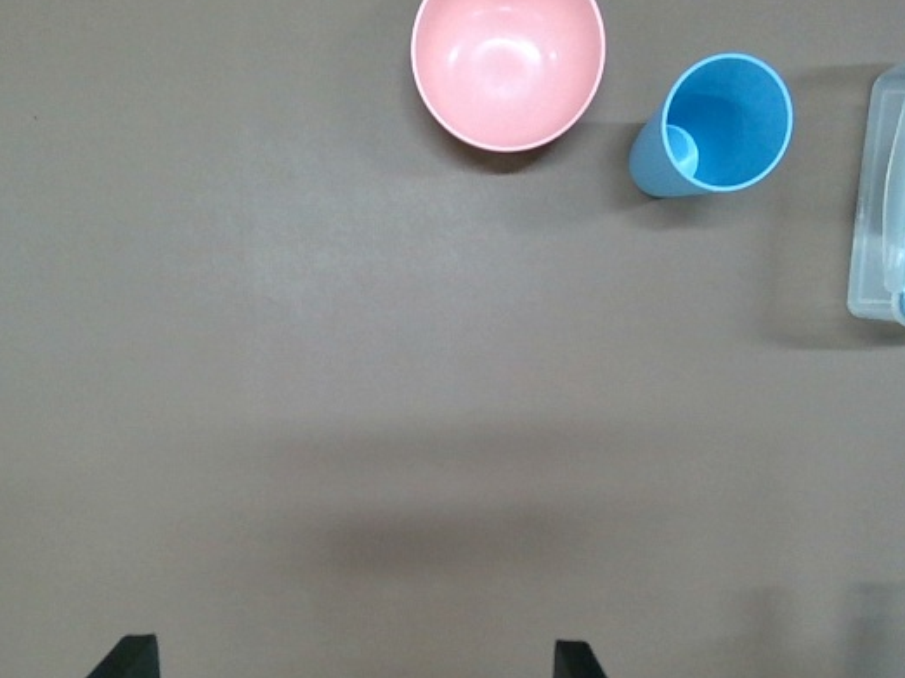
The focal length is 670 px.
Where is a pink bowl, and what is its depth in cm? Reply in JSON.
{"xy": [507, 61], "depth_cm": 50.1}
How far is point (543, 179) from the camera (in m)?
0.526
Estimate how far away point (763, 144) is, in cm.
43.8
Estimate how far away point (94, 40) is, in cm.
50.9
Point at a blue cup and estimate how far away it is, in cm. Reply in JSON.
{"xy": [723, 127], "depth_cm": 47.8}
